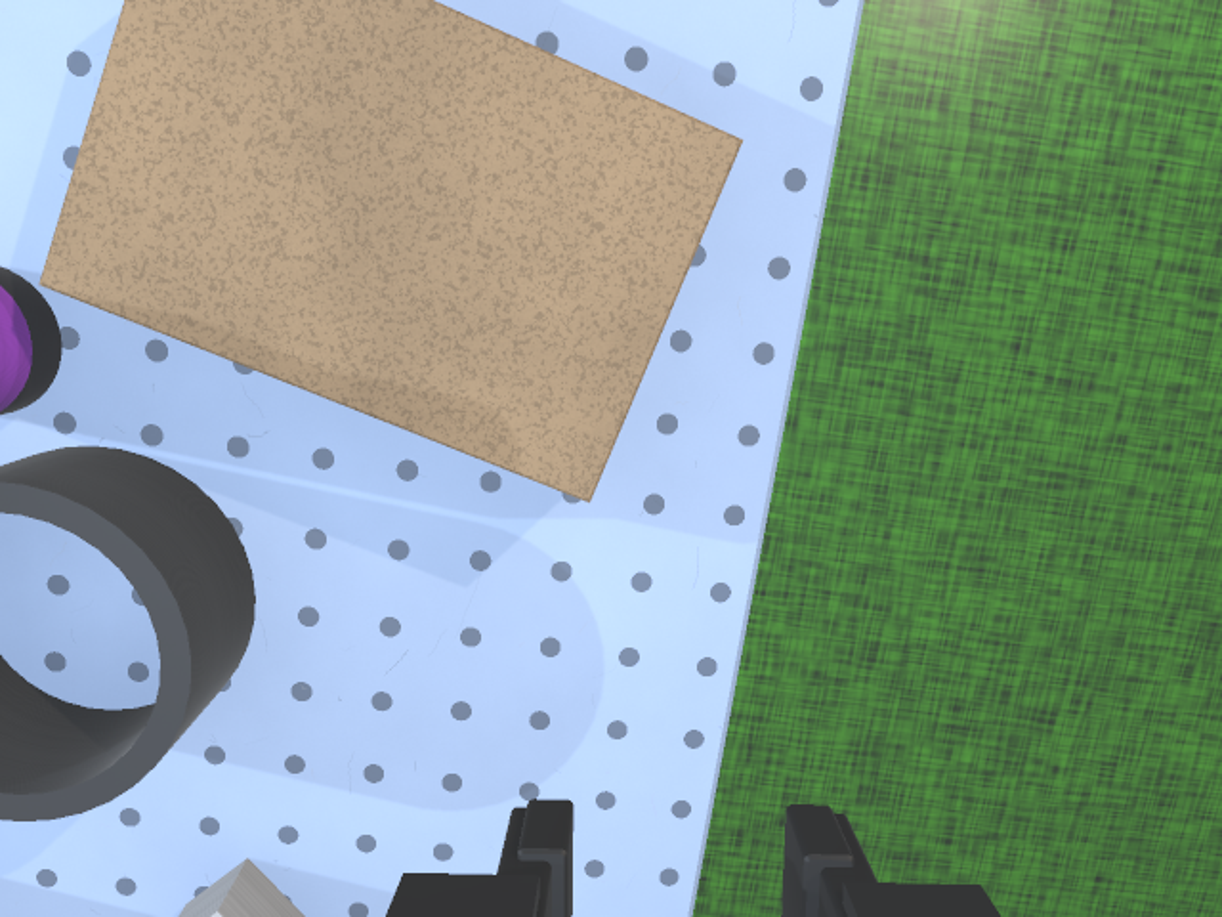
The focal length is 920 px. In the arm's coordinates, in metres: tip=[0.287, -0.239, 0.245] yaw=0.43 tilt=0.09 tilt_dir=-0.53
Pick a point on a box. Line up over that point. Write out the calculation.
Box: at (392, 216)
Spot straight below the gripper: (626, 572)
Offset right in the picture ≈ -0.060 m
Offset up in the picture ≈ 0.104 m
Picture right, in the arm's axes = (cos(yaw), sin(yaw)) = (cos(0.43), sin(0.43)) = (0.909, 0.417)
Picture up, in the arm's axes = (-sin(yaw), cos(yaw)) = (-0.417, 0.909)
Move = offset right × picture right + offset up × picture up = -0.060 × (0.909, 0.417) + 0.104 × (-0.417, 0.909) = (-0.098, 0.070) m
Target = tip + move = (0.287, -0.239) + (-0.098, 0.070) = (0.189, -0.169) m
Length of the move = √((-0.098)² + 0.070²) = 0.120 m
Lined up before moving (within 0.02 m)? 0.120 ≥ 0.02, so no
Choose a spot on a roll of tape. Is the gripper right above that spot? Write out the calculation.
Roll of tape: at (180, 597)
Spot straight below the gripper: (626, 572)
Offset right in the picture ≈ -0.116 m
Offset up in the picture ≈ 0.009 m (as if seen from straight overhead; perspective puts the point's pixel below the landing spot)
Picture right, in the arm's axes = (cos(yaw), sin(yaw)) = (cos(0.43), sin(0.43)) = (0.909, 0.417)
Picture up, in the arm's axes = (-sin(yaw), cos(yaw)) = (-0.417, 0.909)
Move = offset right × picture right + offset up × picture up = -0.116 × (0.909, 0.417) + 0.009 × (-0.417, 0.909) = (-0.109, -0.040) m
Target = tip + move = (0.287, -0.239) + (-0.109, -0.040) = (0.178, -0.279) m
Length of the move = √((-0.109)² + (-0.040)²) = 0.116 m
Lined up (within 0.02 m)? 0.116 ≥ 0.02, so no
